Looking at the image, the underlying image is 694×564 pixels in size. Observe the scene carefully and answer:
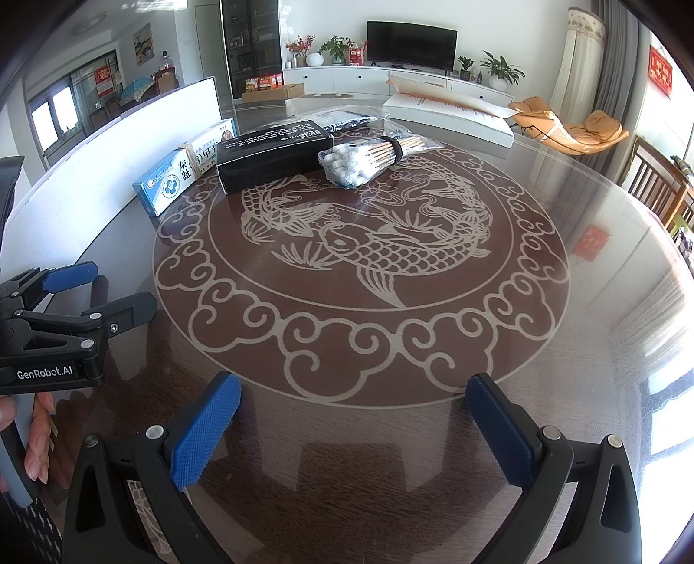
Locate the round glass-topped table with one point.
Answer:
[586,347]

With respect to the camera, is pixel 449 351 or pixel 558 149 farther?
pixel 558 149

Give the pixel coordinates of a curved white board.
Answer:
(130, 126)

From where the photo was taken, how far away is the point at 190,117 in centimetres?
25.8

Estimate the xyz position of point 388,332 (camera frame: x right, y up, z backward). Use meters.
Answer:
(0.018, -0.017, -0.129)

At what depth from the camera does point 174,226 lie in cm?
18.5

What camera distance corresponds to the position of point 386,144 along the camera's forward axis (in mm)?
202

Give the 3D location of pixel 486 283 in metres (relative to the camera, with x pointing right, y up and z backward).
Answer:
(0.082, 0.009, -0.148)

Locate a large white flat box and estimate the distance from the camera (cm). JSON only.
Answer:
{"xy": [447, 113], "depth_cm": 30.3}

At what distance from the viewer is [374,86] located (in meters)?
2.009

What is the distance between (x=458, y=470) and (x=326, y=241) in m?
0.147

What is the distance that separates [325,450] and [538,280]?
6.57 inches

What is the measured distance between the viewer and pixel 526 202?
0.684 feet

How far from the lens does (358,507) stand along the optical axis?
0.270ft

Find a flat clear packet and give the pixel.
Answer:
(343, 117)

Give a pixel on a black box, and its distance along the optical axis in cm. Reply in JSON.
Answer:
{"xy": [271, 154], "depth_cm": 19.3}

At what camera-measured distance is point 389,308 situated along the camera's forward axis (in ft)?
0.451

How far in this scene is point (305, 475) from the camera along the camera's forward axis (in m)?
0.090

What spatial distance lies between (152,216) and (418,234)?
24.2 centimetres

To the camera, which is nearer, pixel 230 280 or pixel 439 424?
pixel 439 424

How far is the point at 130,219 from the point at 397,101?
1.320ft

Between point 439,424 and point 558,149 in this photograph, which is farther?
point 558,149
